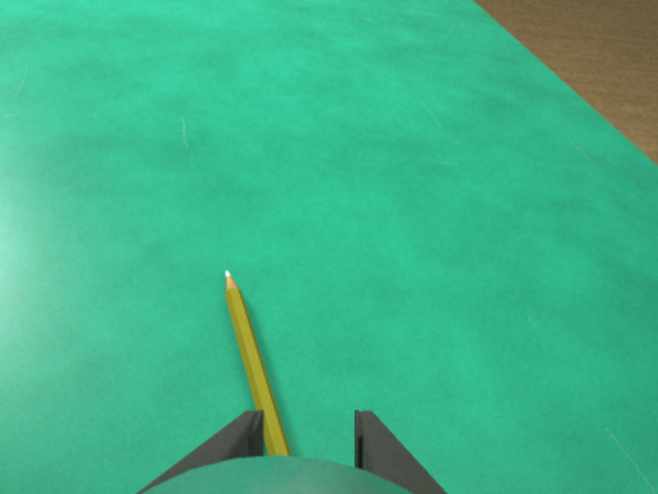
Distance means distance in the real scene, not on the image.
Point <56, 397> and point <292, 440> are 8 cm apart.
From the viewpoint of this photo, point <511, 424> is 19 cm away.
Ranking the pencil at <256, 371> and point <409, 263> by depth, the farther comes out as point <409, 263>.
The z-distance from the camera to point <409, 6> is 60 cm.
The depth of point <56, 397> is 17 cm.
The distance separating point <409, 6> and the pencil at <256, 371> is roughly 55 cm.
